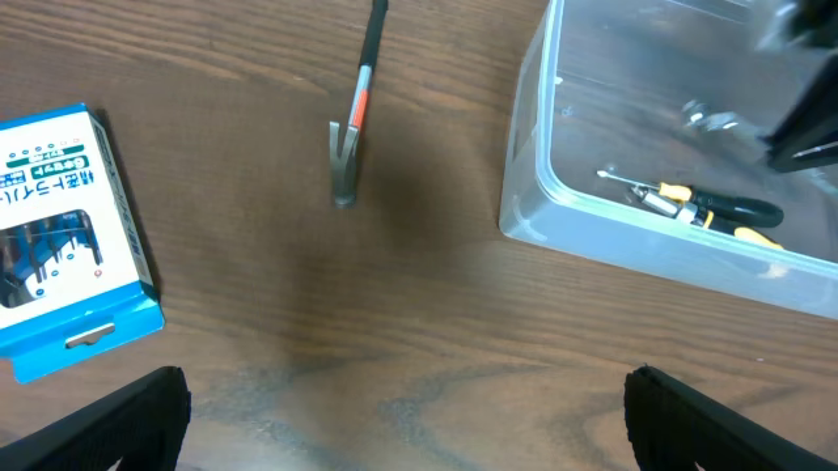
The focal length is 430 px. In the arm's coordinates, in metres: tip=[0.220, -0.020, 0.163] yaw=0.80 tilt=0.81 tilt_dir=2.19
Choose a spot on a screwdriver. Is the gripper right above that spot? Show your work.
Screwdriver: at (752, 211)
Going straight down, the gripper lands at: (366, 386)
Gap right in the picture ≈ 0.288 m
Gap up in the picture ≈ 0.127 m
Picture right, in the arm's axes = (cos(yaw), sin(yaw)) = (cos(0.80), sin(0.80)) = (0.697, 0.717)
Picture up, in the arm's axes = (-sin(yaw), cos(yaw)) = (-0.717, 0.697)
Move = gap right · picture right + gap up · picture up = 0.288 · (0.697, 0.717) + 0.127 · (-0.717, 0.697) = (0.110, 0.295) m
New position = tip + move = (0.220, -0.020) + (0.110, 0.295) = (0.330, 0.275) m
Length of the move = √(0.110² + 0.295²) = 0.315 m
Lined up (within 0.02 m)? 0.315 ≥ 0.02, so no
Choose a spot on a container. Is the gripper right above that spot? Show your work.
Container: at (626, 58)
Going straight down, the gripper lands at: (366, 386)
Gap right in the picture ≈ 0.216 m
Gap up in the picture ≈ 0.277 m
Picture right, in the arm's axes = (cos(yaw), sin(yaw)) = (cos(0.80), sin(0.80)) = (0.697, 0.717)
Picture up, in the arm's axes = (-sin(yaw), cos(yaw)) = (-0.717, 0.697)
Move = gap right · picture right + gap up · picture up = 0.216 · (0.697, 0.717) + 0.277 · (-0.717, 0.697) = (-0.048, 0.348) m
New position = tip + move = (0.220, -0.020) + (-0.048, 0.348) = (0.172, 0.328) m
Length of the move = √((-0.048)² + 0.348²) = 0.351 m
Lined up (within 0.02 m)? 0.351 ≥ 0.02, so no
